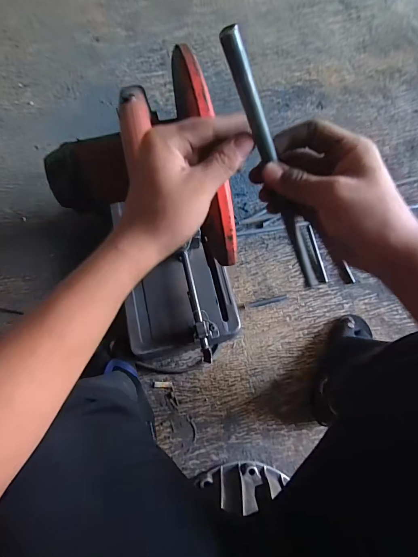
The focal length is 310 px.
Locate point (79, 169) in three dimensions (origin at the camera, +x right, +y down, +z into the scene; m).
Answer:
(-0.202, -0.170, 0.484)

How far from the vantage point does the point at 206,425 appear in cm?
70.5

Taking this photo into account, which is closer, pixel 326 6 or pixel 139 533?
pixel 139 533

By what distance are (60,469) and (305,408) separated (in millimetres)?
564

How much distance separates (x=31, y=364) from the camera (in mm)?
202

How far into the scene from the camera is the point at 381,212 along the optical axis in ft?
0.675

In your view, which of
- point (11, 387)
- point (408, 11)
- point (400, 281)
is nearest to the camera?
point (11, 387)

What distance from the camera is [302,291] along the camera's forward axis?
78.9cm

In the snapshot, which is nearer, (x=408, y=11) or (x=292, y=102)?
(x=292, y=102)

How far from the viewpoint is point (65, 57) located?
3.318 ft

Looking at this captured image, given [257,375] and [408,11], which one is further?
[408,11]

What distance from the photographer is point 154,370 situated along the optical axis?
2.425 feet

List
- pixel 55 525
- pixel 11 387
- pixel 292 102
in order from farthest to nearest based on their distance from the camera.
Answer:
pixel 292 102 > pixel 55 525 > pixel 11 387

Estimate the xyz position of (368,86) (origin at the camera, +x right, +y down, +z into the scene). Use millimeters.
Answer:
(518, -623, 1009)

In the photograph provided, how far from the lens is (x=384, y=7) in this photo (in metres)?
1.128

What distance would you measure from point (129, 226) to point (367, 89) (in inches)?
44.52

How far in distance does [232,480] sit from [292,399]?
0.217m

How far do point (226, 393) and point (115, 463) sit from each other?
40.8 centimetres

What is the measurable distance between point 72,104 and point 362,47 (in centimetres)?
98.6

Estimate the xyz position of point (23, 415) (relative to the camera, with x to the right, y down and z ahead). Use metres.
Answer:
(-0.122, 0.090, 0.204)

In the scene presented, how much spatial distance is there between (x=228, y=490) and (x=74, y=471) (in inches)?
15.28

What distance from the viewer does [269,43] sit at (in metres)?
1.051

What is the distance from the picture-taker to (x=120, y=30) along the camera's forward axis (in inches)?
42.26
